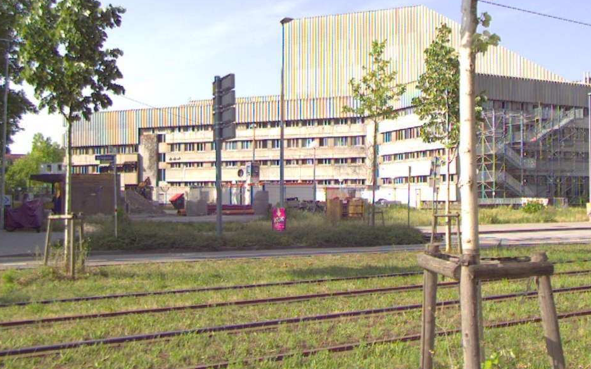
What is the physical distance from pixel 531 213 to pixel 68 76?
3685 centimetres

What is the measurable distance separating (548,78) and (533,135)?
1011 centimetres

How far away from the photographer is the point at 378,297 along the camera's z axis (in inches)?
363

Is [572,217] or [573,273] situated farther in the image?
[572,217]

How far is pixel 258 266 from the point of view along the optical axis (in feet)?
42.3

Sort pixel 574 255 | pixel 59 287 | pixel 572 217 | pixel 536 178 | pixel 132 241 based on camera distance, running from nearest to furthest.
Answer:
pixel 59 287
pixel 574 255
pixel 132 241
pixel 572 217
pixel 536 178

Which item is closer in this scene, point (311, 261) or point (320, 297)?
point (320, 297)

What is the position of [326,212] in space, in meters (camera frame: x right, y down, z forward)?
(1.76, 1.53, 36.05)

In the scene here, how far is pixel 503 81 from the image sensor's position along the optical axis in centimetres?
7634

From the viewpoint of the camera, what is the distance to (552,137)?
8005 centimetres

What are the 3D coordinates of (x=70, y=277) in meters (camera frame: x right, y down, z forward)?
(-3.92, 1.55, 10.68)

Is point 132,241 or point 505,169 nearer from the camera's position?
point 132,241

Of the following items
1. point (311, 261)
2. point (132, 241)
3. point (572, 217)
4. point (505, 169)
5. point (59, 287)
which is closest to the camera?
point (59, 287)

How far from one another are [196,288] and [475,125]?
284 inches

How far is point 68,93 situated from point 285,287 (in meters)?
5.37

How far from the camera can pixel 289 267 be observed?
39.8 ft

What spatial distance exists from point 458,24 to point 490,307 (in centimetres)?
564

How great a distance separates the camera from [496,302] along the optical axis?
8.57 metres

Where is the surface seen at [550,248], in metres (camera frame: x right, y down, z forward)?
(6.73, 1.63, 16.79)

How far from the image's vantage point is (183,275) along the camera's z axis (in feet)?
36.6

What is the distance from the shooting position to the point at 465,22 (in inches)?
135

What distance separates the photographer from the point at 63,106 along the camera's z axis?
1153 centimetres

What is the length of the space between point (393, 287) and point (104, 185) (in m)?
40.7
